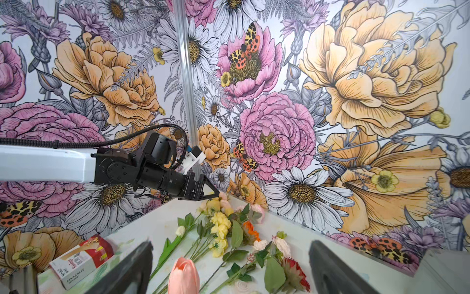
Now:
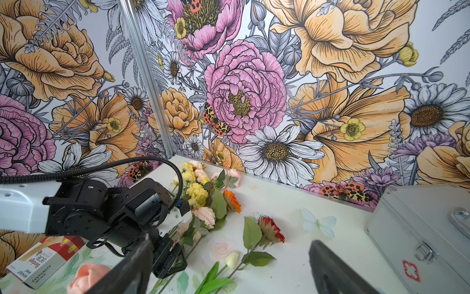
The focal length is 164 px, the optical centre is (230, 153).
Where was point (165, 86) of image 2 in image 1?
[203, 122]
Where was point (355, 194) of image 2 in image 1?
[391, 252]
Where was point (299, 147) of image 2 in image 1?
[327, 191]
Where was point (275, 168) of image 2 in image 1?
[300, 210]
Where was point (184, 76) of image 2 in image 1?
[222, 115]
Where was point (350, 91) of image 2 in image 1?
[381, 144]
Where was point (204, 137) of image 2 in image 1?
[231, 170]
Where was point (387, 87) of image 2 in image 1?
[420, 144]
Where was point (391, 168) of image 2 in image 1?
[432, 228]
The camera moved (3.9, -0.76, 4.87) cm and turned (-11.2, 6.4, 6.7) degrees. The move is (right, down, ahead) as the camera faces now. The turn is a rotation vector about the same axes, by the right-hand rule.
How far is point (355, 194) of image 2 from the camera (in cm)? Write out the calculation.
Match in image 1: (391, 252)
Lens distortion: small, but non-square pixels can throw off triangulation
Depth ≈ 58.2 cm
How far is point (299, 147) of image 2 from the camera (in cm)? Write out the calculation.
Match in image 1: (327, 191)
Lens distortion: small
Without the rotation = (327, 191) rotated by (11.2, -6.4, -6.7) degrees = (304, 148)
Shift in x = 304 - 299 = 5 px, too small to triangulate
Depth ≈ 60.6 cm
